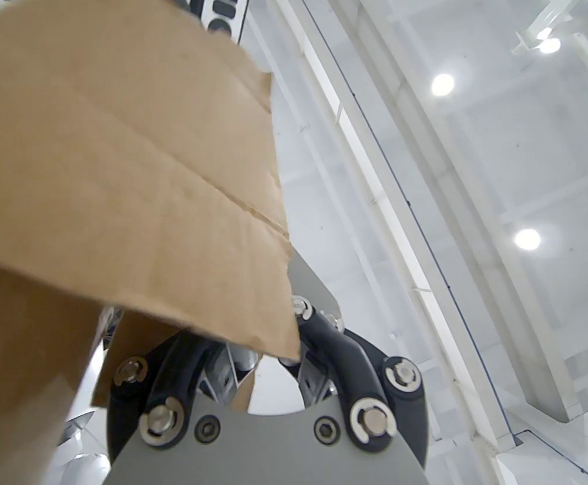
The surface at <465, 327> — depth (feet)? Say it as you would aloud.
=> fourteen feet
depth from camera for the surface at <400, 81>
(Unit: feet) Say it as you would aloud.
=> fifteen feet
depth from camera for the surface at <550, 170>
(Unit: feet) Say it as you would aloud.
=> fifteen feet
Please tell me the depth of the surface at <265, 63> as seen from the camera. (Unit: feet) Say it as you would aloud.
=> nineteen feet
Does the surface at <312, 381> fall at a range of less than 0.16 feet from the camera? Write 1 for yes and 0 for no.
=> 0
